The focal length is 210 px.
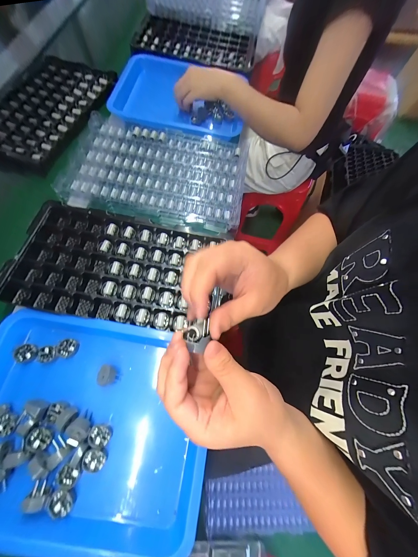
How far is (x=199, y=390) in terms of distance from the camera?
19.7 centimetres

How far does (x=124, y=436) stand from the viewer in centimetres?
30.0

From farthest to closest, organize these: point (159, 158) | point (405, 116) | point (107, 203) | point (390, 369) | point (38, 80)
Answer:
point (405, 116), point (38, 80), point (159, 158), point (107, 203), point (390, 369)

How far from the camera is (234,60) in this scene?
0.60m

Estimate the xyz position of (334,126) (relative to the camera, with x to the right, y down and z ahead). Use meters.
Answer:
(0.373, -0.451, 0.610)

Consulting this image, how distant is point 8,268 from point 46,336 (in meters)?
0.12

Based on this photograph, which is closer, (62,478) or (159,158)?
(62,478)

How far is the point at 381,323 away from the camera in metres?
0.21

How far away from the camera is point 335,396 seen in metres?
0.22

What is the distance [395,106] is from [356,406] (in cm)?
161.2

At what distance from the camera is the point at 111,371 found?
31.1cm

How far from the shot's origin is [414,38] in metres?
1.33

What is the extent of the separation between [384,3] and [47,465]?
90.5 cm

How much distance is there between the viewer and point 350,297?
223 mm

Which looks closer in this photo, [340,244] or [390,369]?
[390,369]

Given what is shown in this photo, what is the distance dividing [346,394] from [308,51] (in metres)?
0.74

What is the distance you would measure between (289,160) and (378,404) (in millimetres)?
752

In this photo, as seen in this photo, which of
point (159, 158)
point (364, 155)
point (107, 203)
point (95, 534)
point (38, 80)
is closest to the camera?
point (95, 534)

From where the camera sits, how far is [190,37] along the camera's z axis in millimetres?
633

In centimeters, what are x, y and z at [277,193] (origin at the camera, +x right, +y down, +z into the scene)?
(26.8, -33.3, 80.7)

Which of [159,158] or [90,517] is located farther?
[159,158]

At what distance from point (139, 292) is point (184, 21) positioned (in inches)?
34.01

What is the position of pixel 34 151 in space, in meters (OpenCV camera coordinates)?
(-0.383, -0.278, 0.449)
